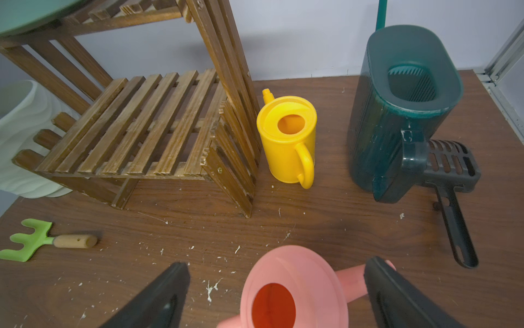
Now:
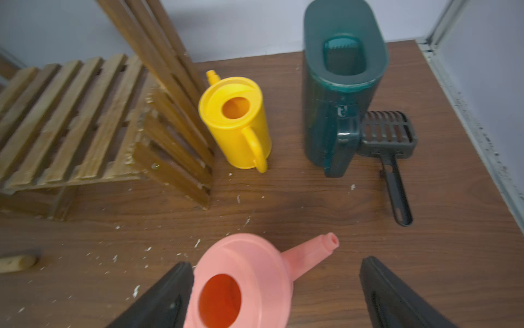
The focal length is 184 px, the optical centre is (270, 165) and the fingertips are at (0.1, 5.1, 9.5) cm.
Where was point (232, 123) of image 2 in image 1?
[287, 138]
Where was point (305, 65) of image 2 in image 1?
[366, 88]
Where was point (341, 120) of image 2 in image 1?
[406, 145]
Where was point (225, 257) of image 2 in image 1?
[279, 267]
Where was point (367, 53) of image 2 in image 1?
[436, 81]
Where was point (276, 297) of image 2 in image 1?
[333, 315]
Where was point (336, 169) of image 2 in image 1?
[391, 194]
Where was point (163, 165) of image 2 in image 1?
[225, 170]
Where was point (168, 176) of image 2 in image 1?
[226, 181]
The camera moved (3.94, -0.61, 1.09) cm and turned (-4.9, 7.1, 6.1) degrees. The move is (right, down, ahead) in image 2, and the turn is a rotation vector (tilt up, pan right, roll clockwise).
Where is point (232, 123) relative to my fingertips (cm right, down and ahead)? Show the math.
In image 1: (287, 138)
Lens distortion: small
With the camera's turn undone = (287, 138) rotated by (4.9, -7.1, -6.1) degrees = (260, 121)
Shift in x = 260 − 232 = 28 px
Pixels from centre = 260 − 270 = -10 px
Depth = (focal length × move right − pixels from centre × move ahead) ÷ shift = (184 × 3.94 − (-10) × 1.09) ÷ 28 = (724.96 − (-10.9)) ÷ 28 = 735.86 ÷ 28 = 26.3 cm
Right of the camera ≈ -5.5 cm
Down from the camera ≈ -5.6 cm
From the fingertips = (right, down, depth) − fingertips = (-5.5, -5.6, 26.3) − (0.1, 5.1, 9.5) = (-5.6, -10.7, 16.8) cm
Would the fingertips close on that exact spot? no
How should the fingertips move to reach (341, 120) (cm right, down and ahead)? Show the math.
In image 1: (406, 145)
Lens distortion: small
With the camera's turn undone = (406, 145) rotated by (4.9, -7.1, -6.1) degrees = (372, 119)
Shift in x = 372 − 341 = 31 px
Pixels from centre = 372 − 270 = 102 px
Depth = (focal length × move right − pixels from centre × move ahead) ÷ shift = (184 × 3.94 − 102 × 1.09) ÷ 31 = (724.96 − 111.18) ÷ 31 = 613.78 ÷ 31 = 19.8 cm
Right of the camera ≈ 7.6 cm
Down from the camera ≈ -4.5 cm
From the fingertips = (right, down, depth) − fingertips = (7.6, -4.5, 19.8) − (0.1, 5.1, 9.5) = (7.5, -9.6, 10.3) cm
Would the fingertips close on that exact spot? no
